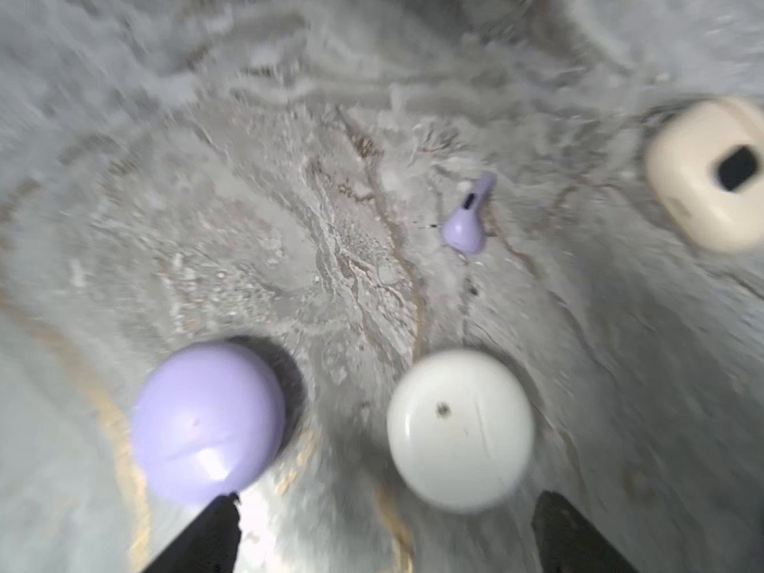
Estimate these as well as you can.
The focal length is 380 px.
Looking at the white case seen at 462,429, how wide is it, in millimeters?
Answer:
52 mm
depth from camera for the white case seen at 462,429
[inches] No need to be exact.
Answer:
5 in
